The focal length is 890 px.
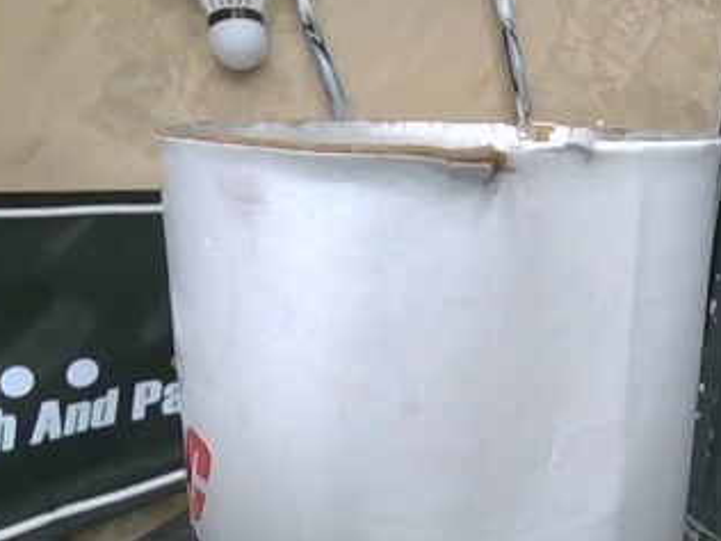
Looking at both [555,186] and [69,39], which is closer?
[555,186]

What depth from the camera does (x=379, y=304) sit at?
0.252ft

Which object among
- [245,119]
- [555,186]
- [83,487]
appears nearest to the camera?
[555,186]

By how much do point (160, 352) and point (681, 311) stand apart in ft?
0.97

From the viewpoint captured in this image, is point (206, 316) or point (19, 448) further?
point (19, 448)

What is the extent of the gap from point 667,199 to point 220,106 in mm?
383

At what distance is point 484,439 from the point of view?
0.08 m

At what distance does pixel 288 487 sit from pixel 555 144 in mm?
40

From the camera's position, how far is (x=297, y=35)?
1.527ft

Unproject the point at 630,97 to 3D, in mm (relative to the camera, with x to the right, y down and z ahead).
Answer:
(140, -90, 458)

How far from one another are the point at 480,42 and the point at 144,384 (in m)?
0.25

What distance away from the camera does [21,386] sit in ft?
1.17

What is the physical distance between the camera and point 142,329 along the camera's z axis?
36.5 cm

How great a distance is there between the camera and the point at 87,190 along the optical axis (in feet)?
1.28

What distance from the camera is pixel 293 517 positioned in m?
0.09

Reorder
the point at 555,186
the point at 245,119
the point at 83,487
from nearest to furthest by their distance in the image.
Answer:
the point at 555,186
the point at 83,487
the point at 245,119

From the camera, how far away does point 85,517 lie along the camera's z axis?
32.3 centimetres

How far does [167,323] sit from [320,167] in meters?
0.30

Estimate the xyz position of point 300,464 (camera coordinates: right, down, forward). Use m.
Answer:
(-0.006, 0.018, 0.083)

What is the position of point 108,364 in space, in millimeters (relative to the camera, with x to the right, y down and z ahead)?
(-96, 37, 360)

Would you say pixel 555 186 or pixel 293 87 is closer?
pixel 555 186

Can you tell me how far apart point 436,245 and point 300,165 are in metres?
0.01

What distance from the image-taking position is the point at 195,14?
0.47m
